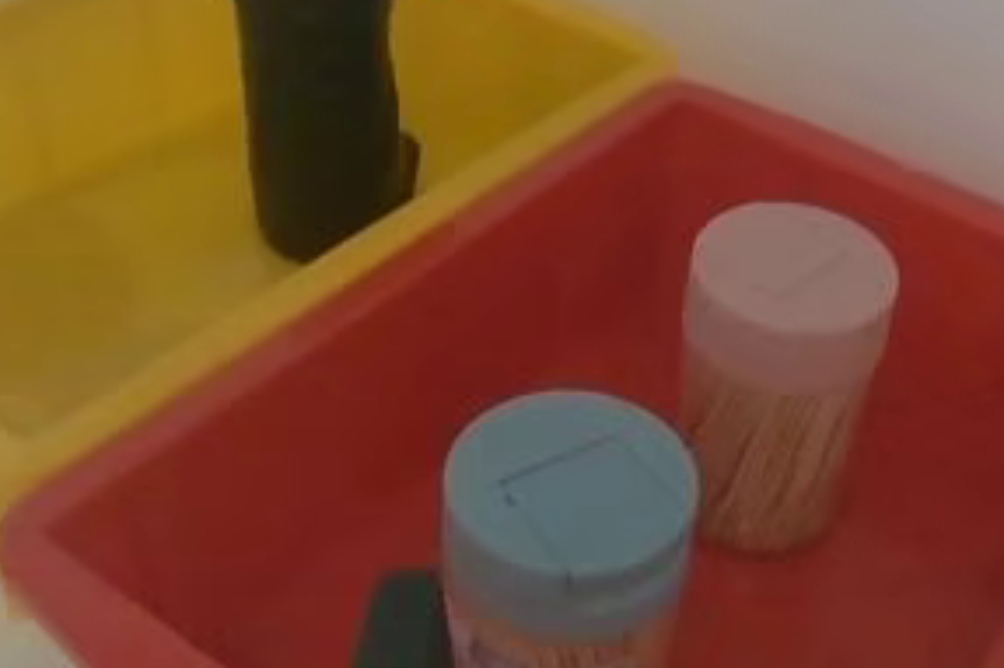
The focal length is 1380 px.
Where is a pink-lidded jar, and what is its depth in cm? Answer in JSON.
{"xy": [792, 285], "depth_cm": 32.2}
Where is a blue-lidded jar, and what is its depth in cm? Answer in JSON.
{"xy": [575, 494], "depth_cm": 26.2}
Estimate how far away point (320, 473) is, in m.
0.330
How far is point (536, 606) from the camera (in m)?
0.255
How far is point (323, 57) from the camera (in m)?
0.391
